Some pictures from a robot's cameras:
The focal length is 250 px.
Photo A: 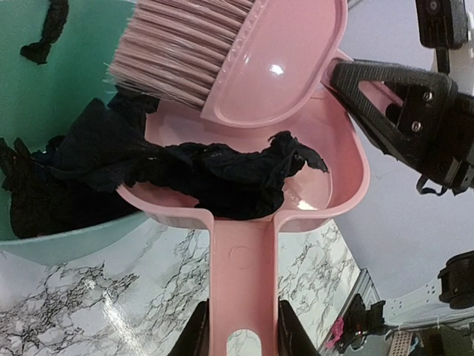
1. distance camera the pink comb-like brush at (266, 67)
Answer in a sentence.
The estimated depth of the pink comb-like brush at (266, 67) from the camera is 12.5 cm.
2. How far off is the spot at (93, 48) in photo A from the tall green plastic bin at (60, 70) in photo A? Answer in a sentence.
Measured in 3D, the distance from the tall green plastic bin at (60, 70) in photo A to the spot at (93, 48) in photo A is 4.7 cm.
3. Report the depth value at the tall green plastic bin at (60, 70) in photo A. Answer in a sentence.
The tall green plastic bin at (60, 70) in photo A has a depth from the camera of 21.4 cm.
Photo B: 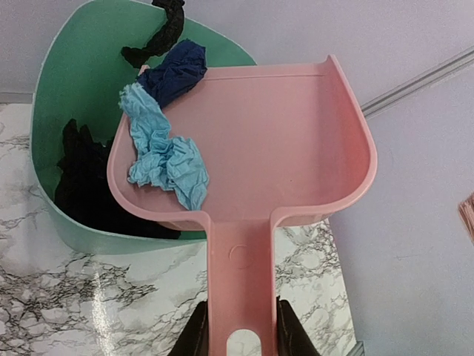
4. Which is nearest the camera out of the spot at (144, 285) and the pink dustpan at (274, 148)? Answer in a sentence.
Comparing the spot at (144, 285) and the pink dustpan at (274, 148), the smaller distance from the camera belongs to the pink dustpan at (274, 148).
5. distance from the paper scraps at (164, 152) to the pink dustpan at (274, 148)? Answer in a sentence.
A straight line from the paper scraps at (164, 152) to the pink dustpan at (274, 148) would be 6.5 cm long.
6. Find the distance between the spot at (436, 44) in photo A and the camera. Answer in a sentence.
The distance from the camera to the spot at (436, 44) in photo A comes out to 12.2 cm.
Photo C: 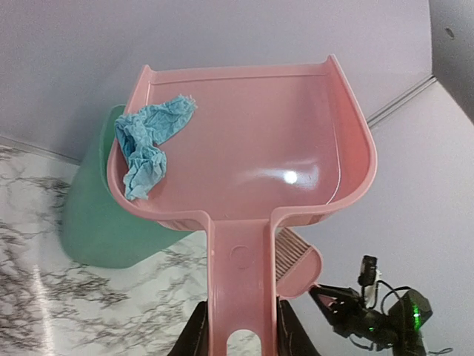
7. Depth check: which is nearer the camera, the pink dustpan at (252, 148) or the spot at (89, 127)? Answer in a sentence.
Out of the pink dustpan at (252, 148) and the spot at (89, 127), closest to the camera is the pink dustpan at (252, 148).
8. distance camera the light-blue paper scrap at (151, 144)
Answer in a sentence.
The light-blue paper scrap at (151, 144) has a depth from the camera of 13.8 cm.
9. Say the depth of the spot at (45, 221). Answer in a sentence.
In this image, the depth of the spot at (45, 221) is roughly 39.0 cm.
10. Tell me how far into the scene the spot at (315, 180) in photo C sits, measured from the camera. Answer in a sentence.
The distance from the camera to the spot at (315, 180) in photo C comes out to 14.0 cm.
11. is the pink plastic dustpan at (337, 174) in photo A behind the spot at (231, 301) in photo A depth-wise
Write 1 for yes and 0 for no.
1
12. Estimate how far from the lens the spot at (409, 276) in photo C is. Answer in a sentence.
Along the camera's viewing axis, the spot at (409, 276) in photo C is 63.9 cm out.
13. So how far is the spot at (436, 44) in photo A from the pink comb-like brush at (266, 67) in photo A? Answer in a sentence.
The estimated distance from the pink comb-like brush at (266, 67) in photo A to the spot at (436, 44) in photo A is 13.1 cm.
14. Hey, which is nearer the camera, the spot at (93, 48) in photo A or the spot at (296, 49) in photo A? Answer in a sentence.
Between the spot at (93, 48) in photo A and the spot at (296, 49) in photo A, the one closer to the camera is the spot at (296, 49) in photo A.
